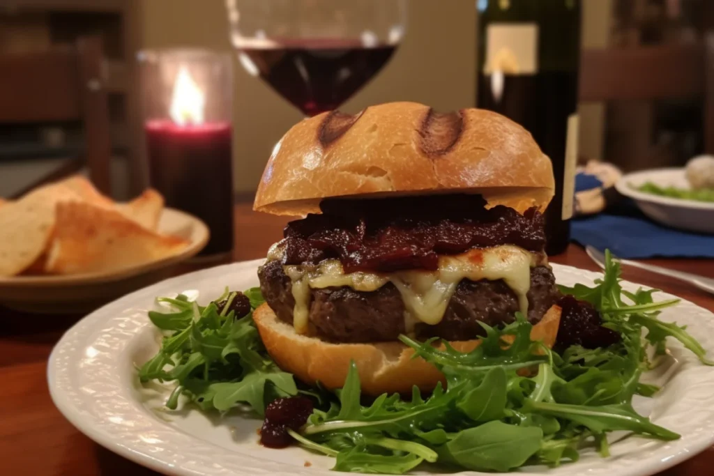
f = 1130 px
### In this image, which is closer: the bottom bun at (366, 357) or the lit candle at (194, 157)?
the bottom bun

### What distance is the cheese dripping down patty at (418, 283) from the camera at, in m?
0.443 m

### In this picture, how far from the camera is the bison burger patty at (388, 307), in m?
0.446 m

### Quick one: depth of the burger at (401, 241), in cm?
44.8 cm

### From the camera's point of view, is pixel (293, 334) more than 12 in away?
yes

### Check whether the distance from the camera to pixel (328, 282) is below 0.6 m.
yes

